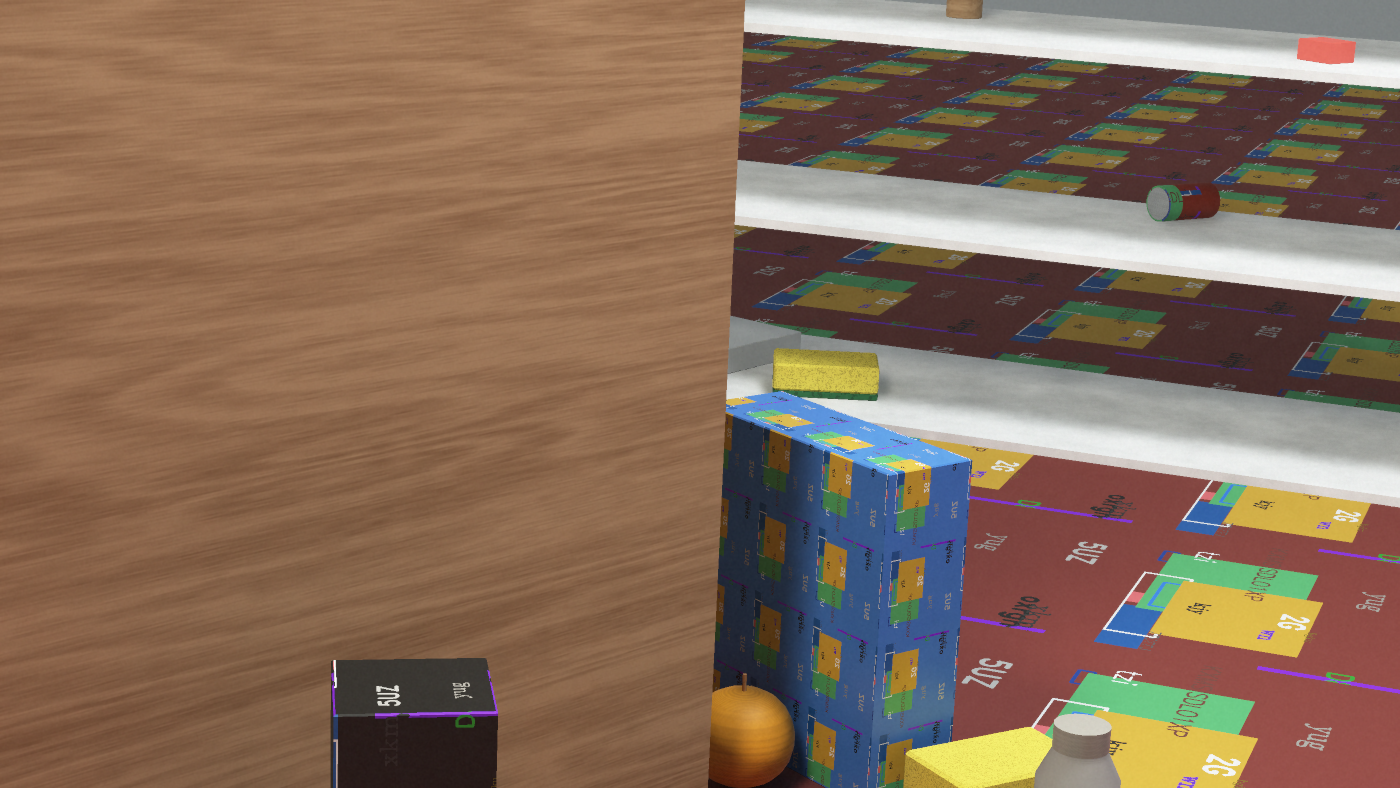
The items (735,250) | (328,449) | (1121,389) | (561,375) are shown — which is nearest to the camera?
(328,449)

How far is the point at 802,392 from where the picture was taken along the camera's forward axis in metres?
2.28

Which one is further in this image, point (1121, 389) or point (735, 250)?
point (735, 250)

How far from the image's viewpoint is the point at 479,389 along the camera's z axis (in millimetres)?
1193

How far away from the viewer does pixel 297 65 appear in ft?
3.53

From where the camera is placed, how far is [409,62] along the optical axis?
1.12 meters

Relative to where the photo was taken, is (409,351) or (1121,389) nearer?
(409,351)

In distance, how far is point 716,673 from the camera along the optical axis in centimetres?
151.6

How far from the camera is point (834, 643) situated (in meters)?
1.42

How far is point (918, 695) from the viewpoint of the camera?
141.8 cm

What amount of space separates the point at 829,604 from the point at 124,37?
0.58 metres

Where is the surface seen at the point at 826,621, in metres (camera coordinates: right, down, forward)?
(0.073, 0.130, 1.424)

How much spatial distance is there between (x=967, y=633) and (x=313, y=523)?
68.7 cm

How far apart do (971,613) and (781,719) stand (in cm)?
35.9

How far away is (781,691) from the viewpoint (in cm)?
146.6

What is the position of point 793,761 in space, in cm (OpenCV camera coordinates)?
(5.5, 21.7, 146.4)

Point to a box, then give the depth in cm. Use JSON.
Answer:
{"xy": [841, 583], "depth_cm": 140.9}

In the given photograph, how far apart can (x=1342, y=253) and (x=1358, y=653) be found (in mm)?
558
